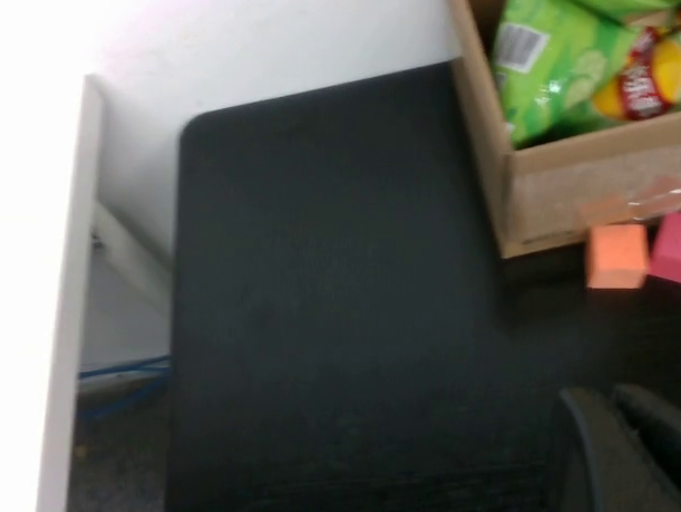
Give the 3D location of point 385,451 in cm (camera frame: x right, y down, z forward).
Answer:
(3.3, 14.3, 49.2)

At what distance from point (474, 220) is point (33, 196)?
1.211 ft

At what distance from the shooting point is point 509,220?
48.6 cm

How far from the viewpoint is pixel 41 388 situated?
0.48 m

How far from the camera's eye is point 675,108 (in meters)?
0.46

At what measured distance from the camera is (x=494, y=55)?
19.23 inches

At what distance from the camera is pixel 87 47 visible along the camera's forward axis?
0.60 meters

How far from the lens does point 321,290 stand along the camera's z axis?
1.859 ft

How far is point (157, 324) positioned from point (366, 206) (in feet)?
2.15

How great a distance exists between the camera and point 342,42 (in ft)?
2.05

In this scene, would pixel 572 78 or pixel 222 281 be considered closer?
pixel 572 78

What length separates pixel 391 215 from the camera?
0.59m

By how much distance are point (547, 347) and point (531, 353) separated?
0.51 inches

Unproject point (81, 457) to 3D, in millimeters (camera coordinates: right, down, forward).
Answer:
(-526, 411, 1374)

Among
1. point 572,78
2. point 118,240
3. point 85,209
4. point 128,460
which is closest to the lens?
point 572,78

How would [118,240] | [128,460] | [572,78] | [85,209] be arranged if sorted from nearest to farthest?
[572,78] → [85,209] → [118,240] → [128,460]

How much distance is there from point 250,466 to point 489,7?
413mm

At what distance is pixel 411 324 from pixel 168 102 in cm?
33.3

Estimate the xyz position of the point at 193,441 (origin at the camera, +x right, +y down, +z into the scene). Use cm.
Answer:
(-11.5, 14.5, 52.6)

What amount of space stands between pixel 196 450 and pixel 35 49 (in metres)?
0.37

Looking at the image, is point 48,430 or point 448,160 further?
point 448,160

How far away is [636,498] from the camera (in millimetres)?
77

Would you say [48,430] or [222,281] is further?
[222,281]
